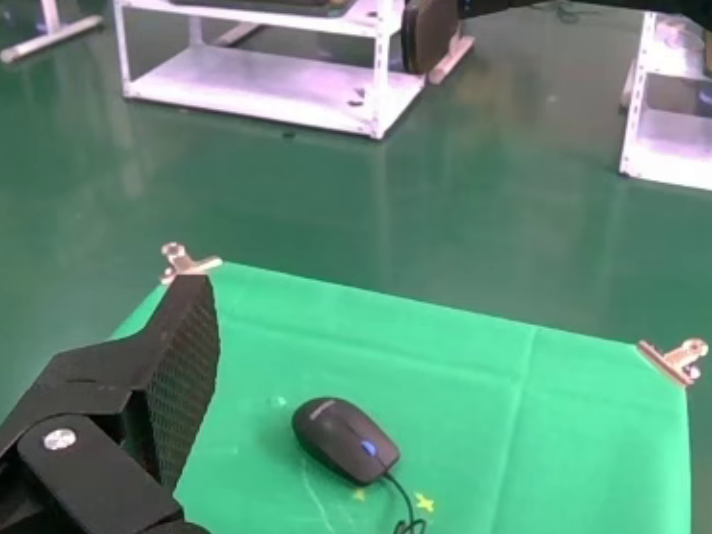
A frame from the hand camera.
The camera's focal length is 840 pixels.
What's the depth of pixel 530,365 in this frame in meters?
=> Close to 0.845 meters.
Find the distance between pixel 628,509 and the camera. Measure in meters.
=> 0.695 meters, roughly.
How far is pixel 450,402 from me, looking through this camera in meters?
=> The depth is 0.803 meters.
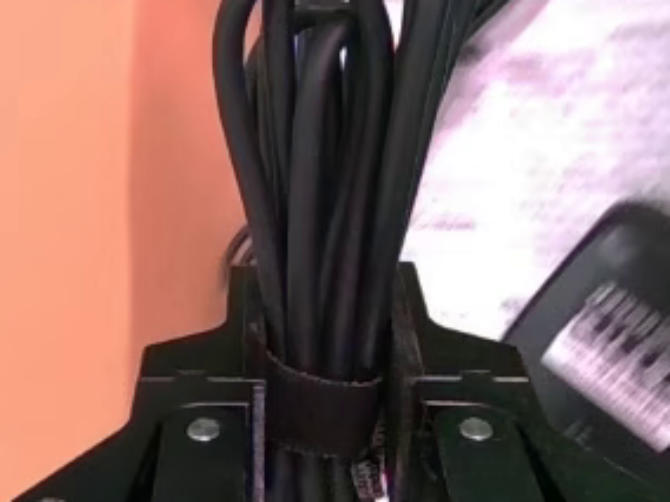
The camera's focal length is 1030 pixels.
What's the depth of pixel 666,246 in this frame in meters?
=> Close to 0.218 meters.
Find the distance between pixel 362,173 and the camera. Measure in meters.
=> 0.140 meters, roughly.
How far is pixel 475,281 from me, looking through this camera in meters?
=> The depth is 0.263 meters.
